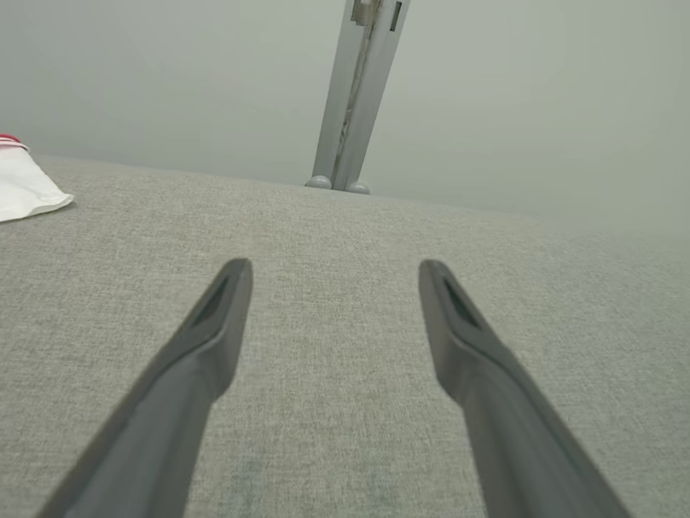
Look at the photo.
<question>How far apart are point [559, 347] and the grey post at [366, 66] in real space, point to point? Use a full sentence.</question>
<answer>Taking depth into account, point [559, 347] and the grey post at [366, 66] are 46.8 centimeters apart.</answer>
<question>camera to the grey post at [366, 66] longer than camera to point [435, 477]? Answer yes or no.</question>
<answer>Yes.</answer>
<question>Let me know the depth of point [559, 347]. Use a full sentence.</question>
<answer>Measured from the camera, point [559, 347] is 24.4 centimeters away.</answer>
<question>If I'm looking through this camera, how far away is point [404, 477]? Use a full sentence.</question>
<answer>The range from the camera to point [404, 477] is 16.2 centimeters.</answer>
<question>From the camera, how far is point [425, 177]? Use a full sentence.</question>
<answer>From the lens, point [425, 177] is about 70.3 centimeters away.</answer>
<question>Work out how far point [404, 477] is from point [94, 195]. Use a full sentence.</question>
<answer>Measured in 3D, the distance from point [404, 477] to point [94, 195] is 25.1 centimeters.</answer>
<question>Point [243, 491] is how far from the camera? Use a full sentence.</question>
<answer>The range from the camera to point [243, 491] is 14.4 centimeters.</answer>
